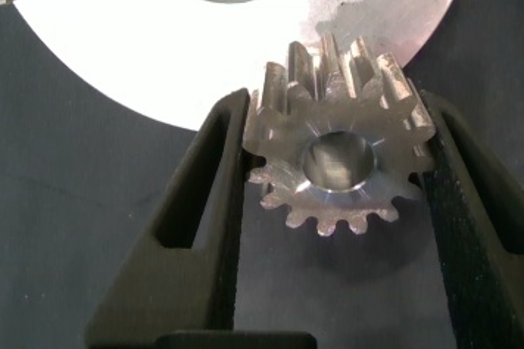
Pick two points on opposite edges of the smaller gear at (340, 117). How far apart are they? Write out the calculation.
Real size ≈ 4.4 cm
Edge pixels: (331, 232), (346, 52)
Size in pixels = sqrt((346 - 331)^2 + (232 - 52)^2) = 181 px
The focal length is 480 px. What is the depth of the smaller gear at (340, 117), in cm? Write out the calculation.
Depth = focal length * real size / size in pixels = 480 * 4.4 / 181 = 11.7 cm
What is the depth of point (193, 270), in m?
0.07
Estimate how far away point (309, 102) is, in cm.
9.8
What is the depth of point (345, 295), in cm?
20.2
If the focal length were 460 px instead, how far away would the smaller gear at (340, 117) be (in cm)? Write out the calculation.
Depth = focal length * real size / size in pixels = 460 * 4.4 / 181 = 11.2 cm
